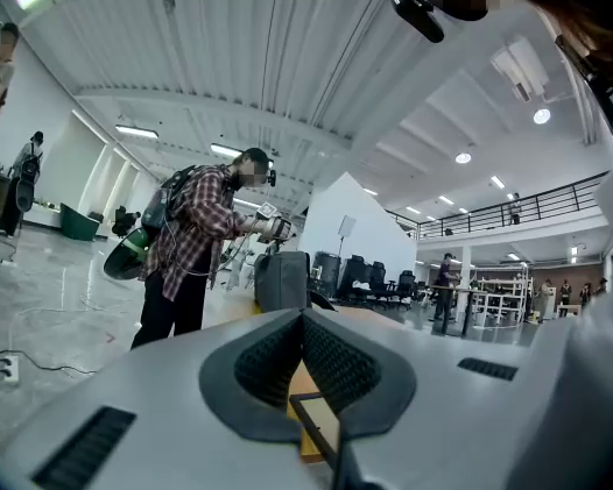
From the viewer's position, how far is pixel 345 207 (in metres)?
3.90

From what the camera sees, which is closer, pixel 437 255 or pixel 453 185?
pixel 453 185

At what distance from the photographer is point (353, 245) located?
156.02 inches

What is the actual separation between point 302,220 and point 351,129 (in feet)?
10.24

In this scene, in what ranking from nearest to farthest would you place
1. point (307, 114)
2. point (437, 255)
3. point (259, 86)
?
point (259, 86)
point (307, 114)
point (437, 255)

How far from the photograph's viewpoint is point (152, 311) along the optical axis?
0.60 meters

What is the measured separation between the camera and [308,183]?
3.99 m

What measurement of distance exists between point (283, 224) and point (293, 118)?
222.1 cm

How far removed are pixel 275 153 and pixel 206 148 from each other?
1.60 meters

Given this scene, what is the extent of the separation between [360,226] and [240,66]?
3737 mm

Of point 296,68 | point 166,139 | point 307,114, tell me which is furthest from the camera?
point 166,139

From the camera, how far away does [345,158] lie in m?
2.57

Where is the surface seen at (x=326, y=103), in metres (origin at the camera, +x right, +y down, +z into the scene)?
(0.272, -1.778, 1.783)

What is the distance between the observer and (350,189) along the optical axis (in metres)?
3.95

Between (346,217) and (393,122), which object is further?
(346,217)

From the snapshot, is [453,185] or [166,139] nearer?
[166,139]

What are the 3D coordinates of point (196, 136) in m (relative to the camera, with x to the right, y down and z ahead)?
(-2.167, -2.082, 2.685)

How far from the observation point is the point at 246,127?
236.8 cm

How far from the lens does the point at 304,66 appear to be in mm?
1307

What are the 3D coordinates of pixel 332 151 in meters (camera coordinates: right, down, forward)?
(0.438, -1.512, 2.596)

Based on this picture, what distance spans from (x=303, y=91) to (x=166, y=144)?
135.53 inches

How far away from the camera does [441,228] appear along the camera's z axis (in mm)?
4668

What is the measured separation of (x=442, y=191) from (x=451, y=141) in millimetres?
1457
